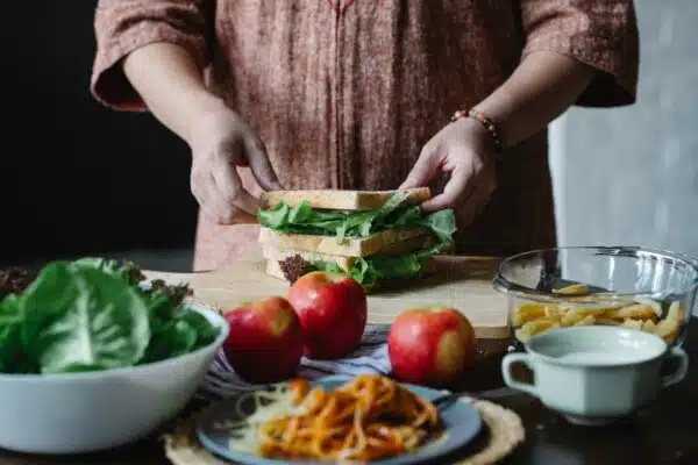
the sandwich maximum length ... 0.2 m
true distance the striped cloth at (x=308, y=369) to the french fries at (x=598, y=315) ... 0.2 m
